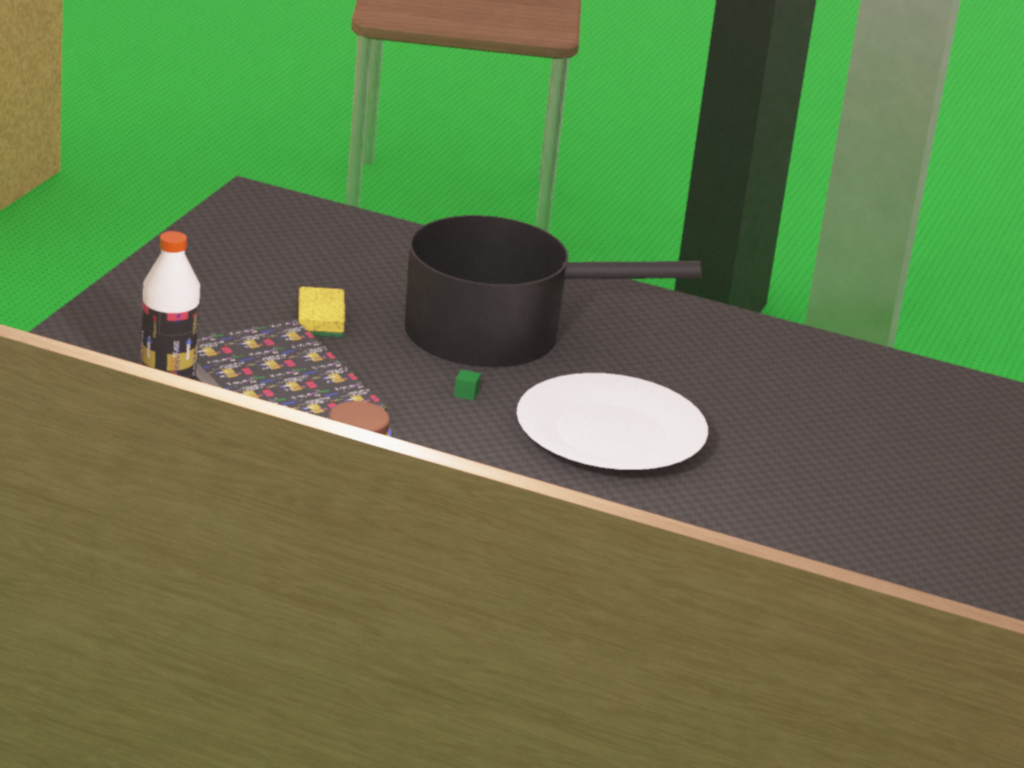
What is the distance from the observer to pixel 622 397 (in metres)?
3.088

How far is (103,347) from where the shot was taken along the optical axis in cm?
308.8

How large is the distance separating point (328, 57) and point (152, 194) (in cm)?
89.0

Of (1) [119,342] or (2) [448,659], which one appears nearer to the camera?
(2) [448,659]

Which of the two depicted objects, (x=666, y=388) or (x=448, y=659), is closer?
(x=448, y=659)

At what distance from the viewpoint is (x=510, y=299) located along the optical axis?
3.097 m

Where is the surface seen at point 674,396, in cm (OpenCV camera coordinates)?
(19.8, 1.5, 308.4)

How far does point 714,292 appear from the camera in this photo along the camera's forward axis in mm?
4659

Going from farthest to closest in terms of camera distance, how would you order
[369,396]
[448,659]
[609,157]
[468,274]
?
[609,157] > [468,274] > [369,396] > [448,659]

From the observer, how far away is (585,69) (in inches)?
236.26

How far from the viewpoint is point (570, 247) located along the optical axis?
5134 mm

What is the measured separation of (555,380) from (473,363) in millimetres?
114

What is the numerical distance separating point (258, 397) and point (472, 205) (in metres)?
2.338

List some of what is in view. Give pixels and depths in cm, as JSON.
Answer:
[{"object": "sponge", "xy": [322, 311], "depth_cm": 317.4}, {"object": "bottle", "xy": [171, 311], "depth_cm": 292.6}]

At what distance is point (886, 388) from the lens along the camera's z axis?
10.482ft

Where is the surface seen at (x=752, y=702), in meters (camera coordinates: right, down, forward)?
(0.221, 0.292, 2.327)

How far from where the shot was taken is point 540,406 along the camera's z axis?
304.0cm

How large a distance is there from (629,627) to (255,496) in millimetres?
387
